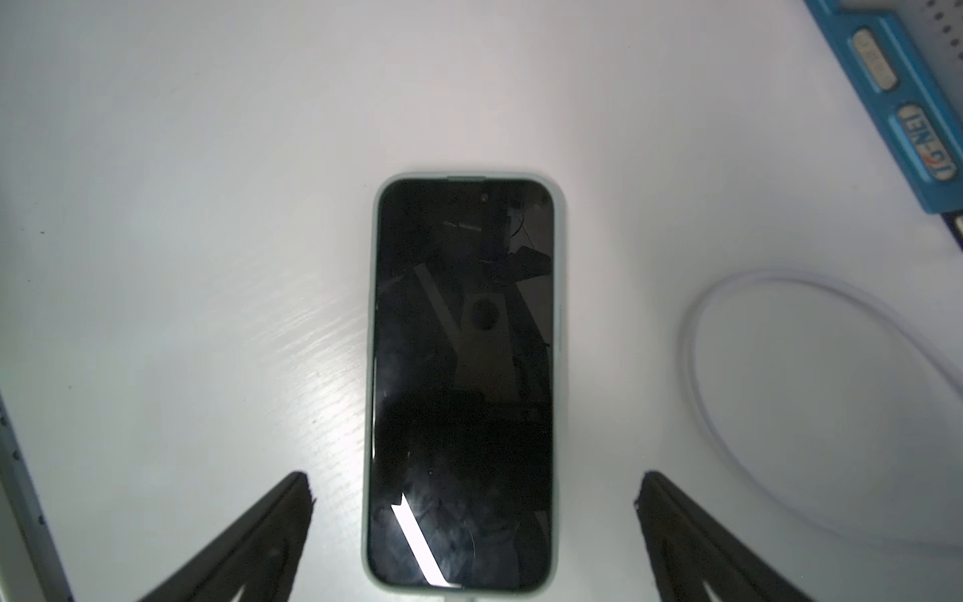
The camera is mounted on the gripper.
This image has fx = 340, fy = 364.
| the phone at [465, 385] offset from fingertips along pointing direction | 39mm |
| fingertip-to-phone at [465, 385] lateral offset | 4mm to the left |
